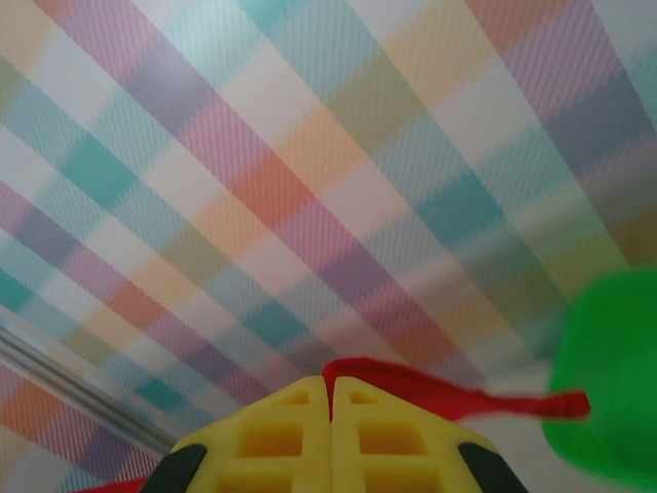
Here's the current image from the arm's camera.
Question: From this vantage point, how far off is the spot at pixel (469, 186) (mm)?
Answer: I'd estimate 501mm.

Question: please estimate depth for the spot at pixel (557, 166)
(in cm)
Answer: The depth is 47.3cm.

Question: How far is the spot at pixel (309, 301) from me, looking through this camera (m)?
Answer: The camera is 0.638m from the spot at pixel (309, 301).

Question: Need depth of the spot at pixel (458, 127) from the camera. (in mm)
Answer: 464mm or so.

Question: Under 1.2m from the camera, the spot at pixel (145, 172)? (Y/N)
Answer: Y

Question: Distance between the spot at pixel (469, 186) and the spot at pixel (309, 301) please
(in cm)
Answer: I get 29.4cm.

